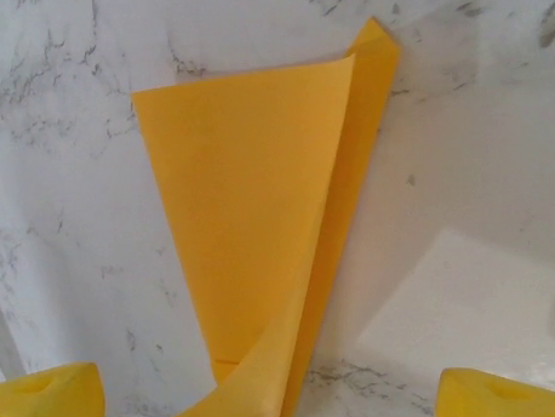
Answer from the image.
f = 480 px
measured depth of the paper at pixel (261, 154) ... 0.135 m.
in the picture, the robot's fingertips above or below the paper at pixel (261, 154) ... Below.
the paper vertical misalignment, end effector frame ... 0.029 m up.
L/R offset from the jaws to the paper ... 0.003 m left.
